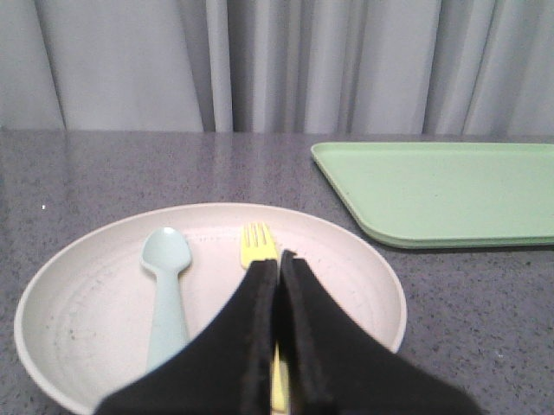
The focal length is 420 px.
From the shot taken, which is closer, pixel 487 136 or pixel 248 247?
pixel 248 247

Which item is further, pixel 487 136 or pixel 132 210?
pixel 487 136

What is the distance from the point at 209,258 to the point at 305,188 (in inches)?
6.79

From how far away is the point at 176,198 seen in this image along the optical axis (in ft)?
1.330

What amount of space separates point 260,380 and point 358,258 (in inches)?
8.56

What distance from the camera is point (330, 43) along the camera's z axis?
24.06 inches

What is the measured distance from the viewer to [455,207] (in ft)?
1.334

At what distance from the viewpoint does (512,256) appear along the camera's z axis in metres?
0.330

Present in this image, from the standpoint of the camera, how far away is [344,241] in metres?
0.293

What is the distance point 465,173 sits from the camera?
19.66 inches

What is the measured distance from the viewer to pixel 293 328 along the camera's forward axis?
8.7cm

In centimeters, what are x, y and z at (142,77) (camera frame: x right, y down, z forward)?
(-18.9, -15.5, 59.4)

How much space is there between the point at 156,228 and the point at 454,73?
54.8cm

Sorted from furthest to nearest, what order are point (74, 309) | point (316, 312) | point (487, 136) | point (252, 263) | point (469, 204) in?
1. point (487, 136)
2. point (469, 204)
3. point (74, 309)
4. point (252, 263)
5. point (316, 312)

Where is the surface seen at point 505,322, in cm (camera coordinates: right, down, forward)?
(13.6, 8.0, 25.6)

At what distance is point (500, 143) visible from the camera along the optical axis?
1.919 ft

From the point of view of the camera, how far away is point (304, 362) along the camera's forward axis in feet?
0.232

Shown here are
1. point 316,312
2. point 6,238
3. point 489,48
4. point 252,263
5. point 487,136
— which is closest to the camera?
point 316,312

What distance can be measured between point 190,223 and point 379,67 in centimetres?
44.5

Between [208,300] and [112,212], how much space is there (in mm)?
158

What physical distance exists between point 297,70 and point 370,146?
0.171 meters

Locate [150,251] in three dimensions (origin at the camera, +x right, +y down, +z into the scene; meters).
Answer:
(-0.087, 0.043, 0.290)

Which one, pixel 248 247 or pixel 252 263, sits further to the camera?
pixel 248 247
